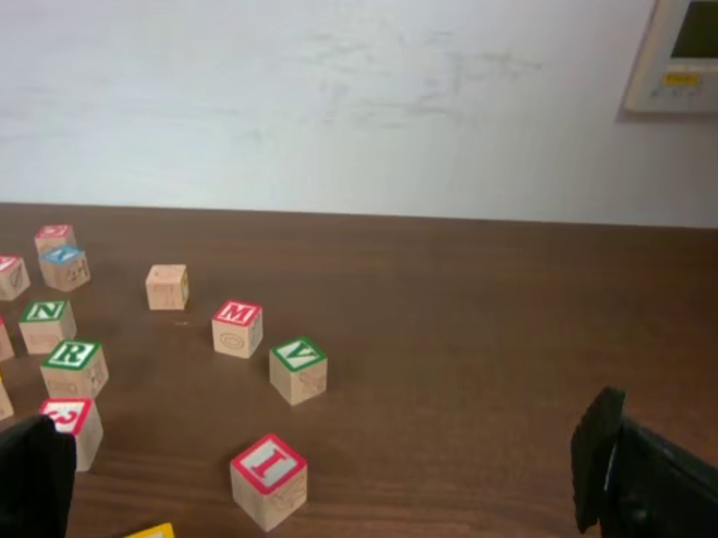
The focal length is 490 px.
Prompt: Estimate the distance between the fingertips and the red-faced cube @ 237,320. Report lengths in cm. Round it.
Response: 28

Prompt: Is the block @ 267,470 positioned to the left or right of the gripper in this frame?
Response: left

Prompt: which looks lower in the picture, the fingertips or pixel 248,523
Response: pixel 248,523

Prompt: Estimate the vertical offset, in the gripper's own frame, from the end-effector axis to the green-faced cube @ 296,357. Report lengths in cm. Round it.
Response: down: 12

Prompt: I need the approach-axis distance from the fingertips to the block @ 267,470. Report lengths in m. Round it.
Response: 0.12

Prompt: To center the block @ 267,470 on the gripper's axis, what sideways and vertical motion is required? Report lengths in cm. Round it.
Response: left: 2 and down: 13

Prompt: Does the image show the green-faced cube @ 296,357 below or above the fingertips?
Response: above

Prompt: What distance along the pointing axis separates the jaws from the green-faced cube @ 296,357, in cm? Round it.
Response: 21

